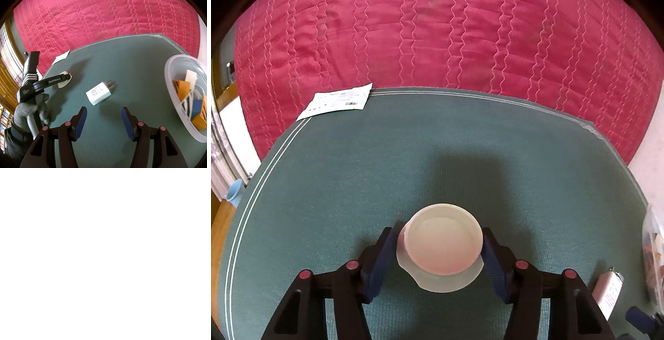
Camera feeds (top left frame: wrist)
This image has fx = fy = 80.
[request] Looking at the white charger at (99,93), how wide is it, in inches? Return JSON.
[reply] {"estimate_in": 1.3}
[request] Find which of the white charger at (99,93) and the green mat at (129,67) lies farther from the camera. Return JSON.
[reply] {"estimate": "green mat"}
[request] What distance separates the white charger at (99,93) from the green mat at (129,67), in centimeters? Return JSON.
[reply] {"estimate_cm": 11.6}
